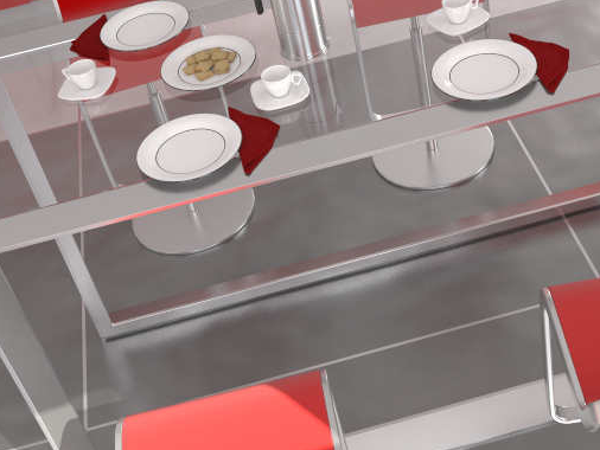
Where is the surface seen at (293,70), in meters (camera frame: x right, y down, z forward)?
(-0.01, -0.33, 2.26)

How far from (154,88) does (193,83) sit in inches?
3.5

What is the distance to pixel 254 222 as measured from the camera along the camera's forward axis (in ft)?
11.3

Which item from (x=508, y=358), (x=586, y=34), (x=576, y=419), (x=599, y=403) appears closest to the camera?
(x=599, y=403)

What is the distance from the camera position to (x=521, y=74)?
6.85ft

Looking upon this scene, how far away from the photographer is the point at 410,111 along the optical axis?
2.08 metres

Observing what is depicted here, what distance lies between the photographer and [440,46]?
2224 millimetres

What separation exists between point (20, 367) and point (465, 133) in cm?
185

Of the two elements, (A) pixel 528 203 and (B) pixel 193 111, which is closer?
(B) pixel 193 111

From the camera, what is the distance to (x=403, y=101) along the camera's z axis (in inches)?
82.9

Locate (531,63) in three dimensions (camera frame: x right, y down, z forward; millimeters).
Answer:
(470, -328, 2097)

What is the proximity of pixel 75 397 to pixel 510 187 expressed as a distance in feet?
4.83

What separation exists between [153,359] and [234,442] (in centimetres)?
124

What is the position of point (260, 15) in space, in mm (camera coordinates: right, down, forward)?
(-93, -492, 2456)

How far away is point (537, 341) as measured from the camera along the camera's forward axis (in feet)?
9.41

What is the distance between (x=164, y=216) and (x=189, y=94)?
4.32ft

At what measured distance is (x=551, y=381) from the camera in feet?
7.29

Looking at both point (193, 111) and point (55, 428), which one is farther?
point (55, 428)

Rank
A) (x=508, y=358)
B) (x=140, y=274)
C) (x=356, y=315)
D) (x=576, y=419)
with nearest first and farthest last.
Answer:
1. (x=576, y=419)
2. (x=508, y=358)
3. (x=356, y=315)
4. (x=140, y=274)

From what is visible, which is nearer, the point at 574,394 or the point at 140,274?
the point at 574,394

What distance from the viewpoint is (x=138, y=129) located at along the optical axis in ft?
7.24

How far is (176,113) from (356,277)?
1.12 meters

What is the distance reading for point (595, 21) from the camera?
7.17 ft
